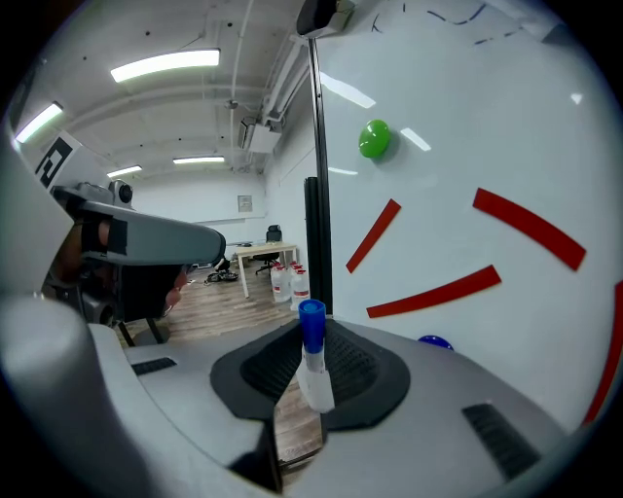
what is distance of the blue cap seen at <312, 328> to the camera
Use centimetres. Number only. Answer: 10.0
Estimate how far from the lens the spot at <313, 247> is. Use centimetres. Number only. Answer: 18.9
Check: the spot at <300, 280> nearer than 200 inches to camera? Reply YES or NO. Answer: YES
